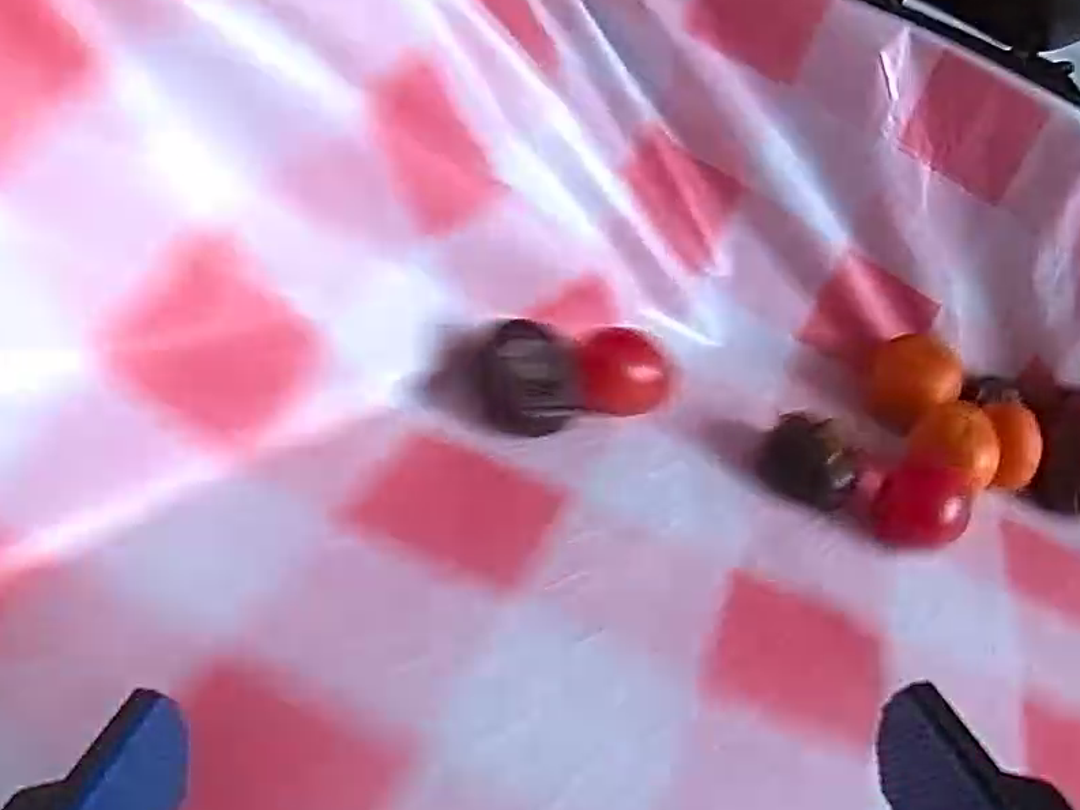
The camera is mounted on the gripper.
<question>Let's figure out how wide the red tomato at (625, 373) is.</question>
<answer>3.6 centimeters</answer>
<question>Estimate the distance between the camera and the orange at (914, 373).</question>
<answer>35.2 centimeters</answer>
